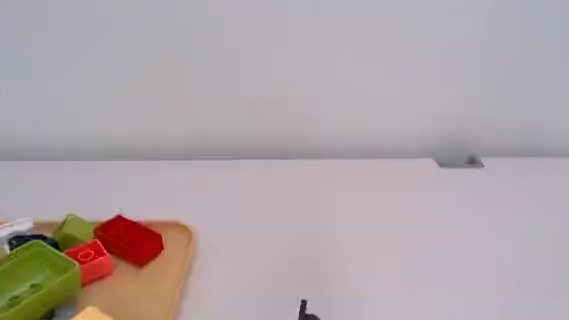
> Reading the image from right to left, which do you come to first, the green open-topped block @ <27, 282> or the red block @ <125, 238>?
the red block
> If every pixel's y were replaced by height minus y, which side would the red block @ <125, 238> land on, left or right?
left
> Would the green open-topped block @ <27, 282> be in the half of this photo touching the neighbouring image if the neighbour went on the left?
yes
